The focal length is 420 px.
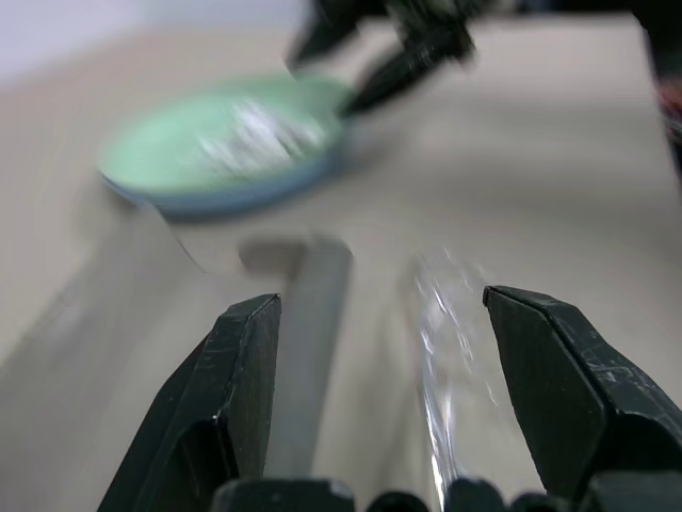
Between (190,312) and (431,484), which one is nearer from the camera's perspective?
(431,484)

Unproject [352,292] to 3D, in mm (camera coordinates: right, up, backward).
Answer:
(5, -17, -211)

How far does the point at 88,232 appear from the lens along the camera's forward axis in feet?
0.887

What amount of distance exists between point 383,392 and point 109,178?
23.4 centimetres

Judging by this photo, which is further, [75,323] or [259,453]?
[75,323]

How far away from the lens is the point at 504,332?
0.095 meters

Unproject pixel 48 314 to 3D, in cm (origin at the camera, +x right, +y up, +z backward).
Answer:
(-15.4, -2.9, -21.7)

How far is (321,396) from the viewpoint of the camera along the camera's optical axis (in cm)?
17.0

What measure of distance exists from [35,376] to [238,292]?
97 mm

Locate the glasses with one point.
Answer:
(442,321)

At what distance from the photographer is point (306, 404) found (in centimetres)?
16.5

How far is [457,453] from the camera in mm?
150

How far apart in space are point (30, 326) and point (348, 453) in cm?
17.6

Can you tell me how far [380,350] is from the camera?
18.5cm

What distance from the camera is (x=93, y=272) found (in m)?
0.238

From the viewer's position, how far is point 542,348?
0.076m

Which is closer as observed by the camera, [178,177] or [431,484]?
[431,484]

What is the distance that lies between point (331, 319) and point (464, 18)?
17.4 centimetres
